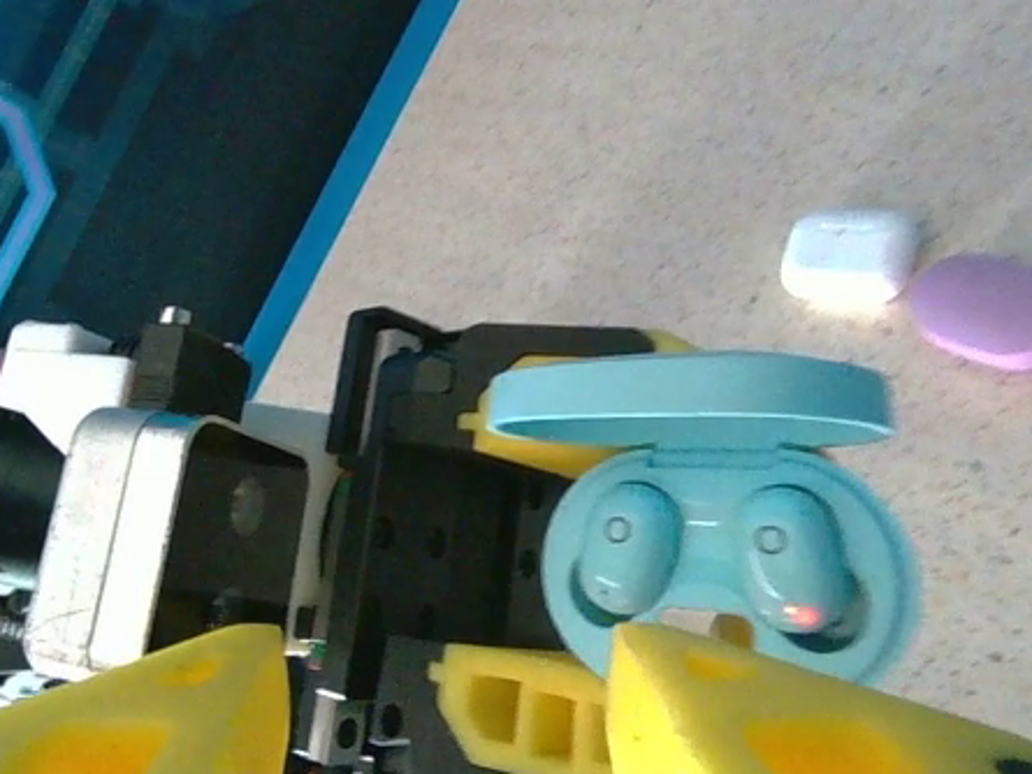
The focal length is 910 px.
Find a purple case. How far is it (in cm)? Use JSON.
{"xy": [993, 311], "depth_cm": 36.1}
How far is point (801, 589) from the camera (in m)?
0.130
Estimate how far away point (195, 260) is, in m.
0.795
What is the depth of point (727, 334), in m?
0.472
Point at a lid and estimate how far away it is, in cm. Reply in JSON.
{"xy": [699, 399], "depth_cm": 12.0}
